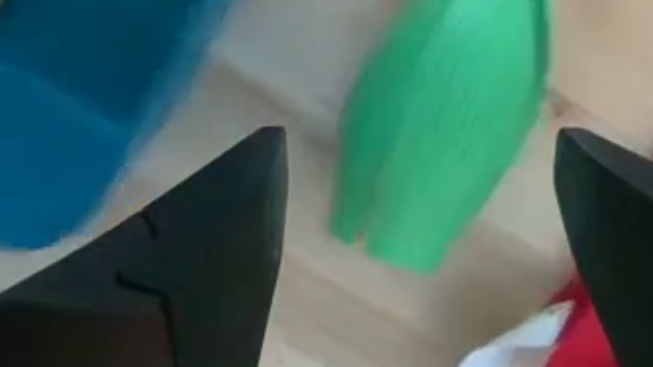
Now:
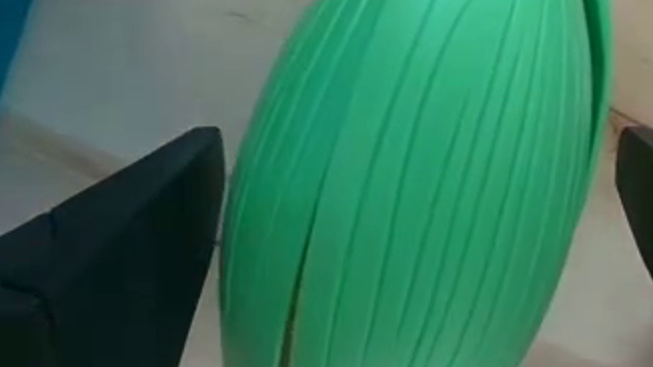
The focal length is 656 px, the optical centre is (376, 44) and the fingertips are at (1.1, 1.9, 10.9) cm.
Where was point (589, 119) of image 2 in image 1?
[533, 91]
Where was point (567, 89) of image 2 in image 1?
[519, 75]
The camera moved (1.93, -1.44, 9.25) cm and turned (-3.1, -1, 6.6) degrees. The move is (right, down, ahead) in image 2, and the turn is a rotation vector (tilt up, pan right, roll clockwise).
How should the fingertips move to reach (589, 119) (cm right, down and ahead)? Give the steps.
Same point in image 1: (533, 91)
Lens distortion: small
Corrected for the turn = (533, 91) rotated by (3.1, 1, -6.6) degrees = (547, 37)
Parallax in y = 37 − 119 = -82 px
Pixels from centre = 37 − 44 = -7 px
Depth = (focal length × move down − pixels from centre × move ahead) ÷ parallax = (656 × (-1.44) − (-7) × 9.25) ÷ (-82) = (-944.64 − (-64.75)) ÷ (-82) = -879.89 ÷ (-82) = 10.7 cm
Right of the camera = (x − centre x) × depth ÷ focal length = (589 − 376) × 10.7 ÷ 656 = 3.5 cm
Down from the camera = (y − centre y) × depth ÷ focal length = (119 − 44) × 10.7 ÷ 656 = 1.2 cm
Offset = (right, down, depth) − fingertips = (3.5, 1.2, 10.7) − (1.1, 1.9, 10.9) = (2.4, -0.7, -0.2) cm
Between the fingers? maybe
